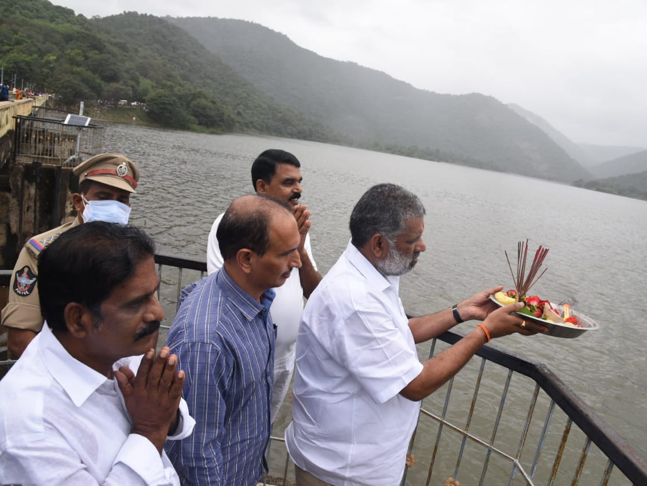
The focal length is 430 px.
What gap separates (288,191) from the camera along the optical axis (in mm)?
3376

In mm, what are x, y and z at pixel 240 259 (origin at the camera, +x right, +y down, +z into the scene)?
(-359, 71, 1878)

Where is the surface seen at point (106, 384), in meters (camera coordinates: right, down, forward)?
(-0.69, 0.45, 1.39)

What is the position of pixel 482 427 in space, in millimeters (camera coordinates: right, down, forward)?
(3274, 3772, 8697)

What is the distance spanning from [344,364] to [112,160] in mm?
2103

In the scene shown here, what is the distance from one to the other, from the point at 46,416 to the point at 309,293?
1.87m

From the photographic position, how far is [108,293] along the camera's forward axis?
4.45 ft

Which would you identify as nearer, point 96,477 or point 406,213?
point 96,477

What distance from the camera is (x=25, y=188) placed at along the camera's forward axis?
11.7 m

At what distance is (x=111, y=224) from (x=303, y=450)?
1509 millimetres

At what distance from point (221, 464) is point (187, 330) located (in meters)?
0.57

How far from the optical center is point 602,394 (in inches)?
419

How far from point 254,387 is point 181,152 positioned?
40.6m

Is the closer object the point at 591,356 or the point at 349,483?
the point at 349,483

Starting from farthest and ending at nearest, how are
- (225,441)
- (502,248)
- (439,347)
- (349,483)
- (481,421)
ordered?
(502,248) → (439,347) → (481,421) → (349,483) → (225,441)

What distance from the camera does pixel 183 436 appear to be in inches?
59.1

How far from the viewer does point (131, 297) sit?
1398 millimetres

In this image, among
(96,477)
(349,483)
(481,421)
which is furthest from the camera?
(481,421)

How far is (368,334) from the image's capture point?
6.53 ft

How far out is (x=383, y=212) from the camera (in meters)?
2.26

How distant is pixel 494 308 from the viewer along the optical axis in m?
2.74

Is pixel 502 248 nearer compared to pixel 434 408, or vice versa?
pixel 434 408

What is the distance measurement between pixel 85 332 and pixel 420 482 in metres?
6.89
